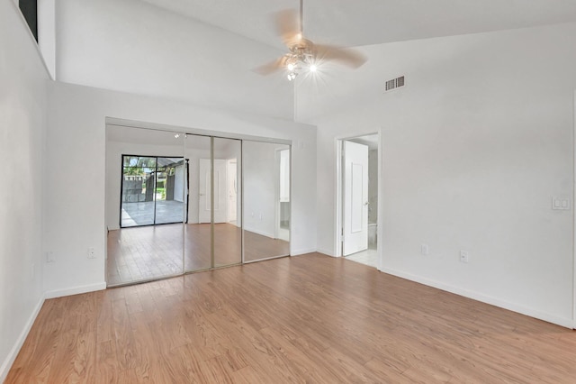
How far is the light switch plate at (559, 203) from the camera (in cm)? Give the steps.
Edge pixels: (551, 203), (570, 203)
True size ≈ 17.6 cm
Size in the image = 570 - 551 = 19 px
Focal length ≈ 270 px
Distance = focal length * true size / size in the image = 270 * 17.6 / 19 = 250.1 cm
